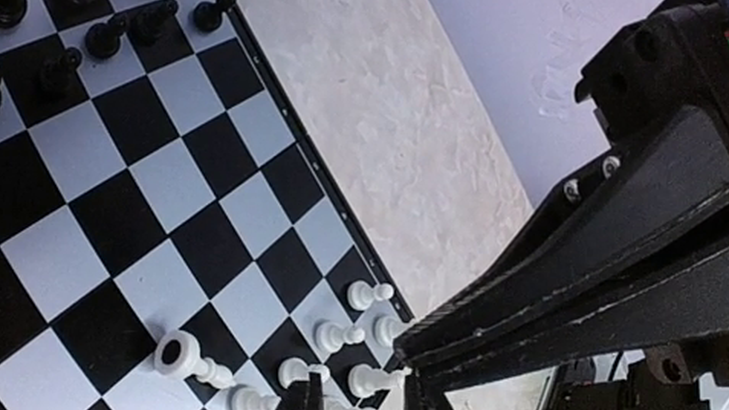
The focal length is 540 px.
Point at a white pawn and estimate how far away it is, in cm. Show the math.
Position in the image: (362, 296)
Opposite edges: (347, 295), (393, 295)
Apparent size = 393 - 347 = 46 px
True size ~ 2.4 cm
Depth = focal length * true size / apparent size = 540 * 2.4 / 46 = 28.2 cm
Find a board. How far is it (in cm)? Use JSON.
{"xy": [51, 234], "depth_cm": 17.1}
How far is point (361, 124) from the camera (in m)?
0.361
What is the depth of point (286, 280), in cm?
24.8
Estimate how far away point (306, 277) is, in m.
0.258
